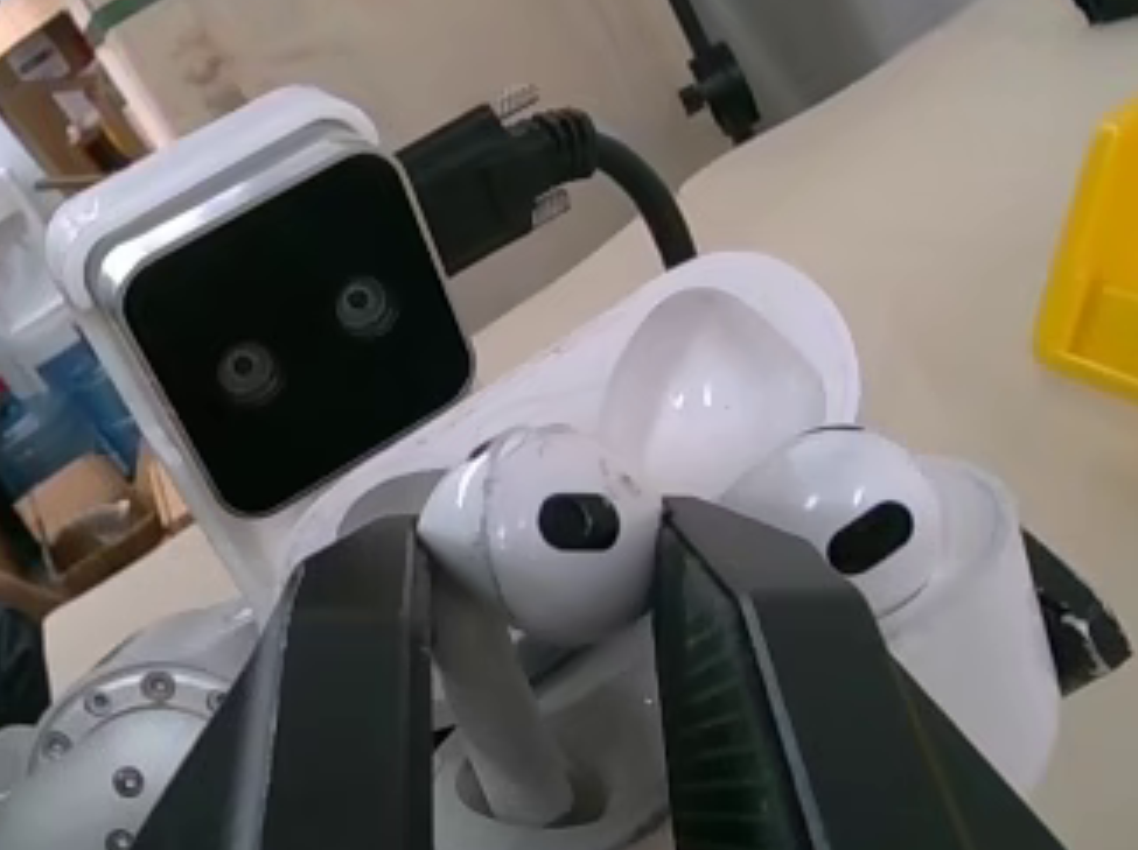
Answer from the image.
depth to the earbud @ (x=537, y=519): 10 centimetres
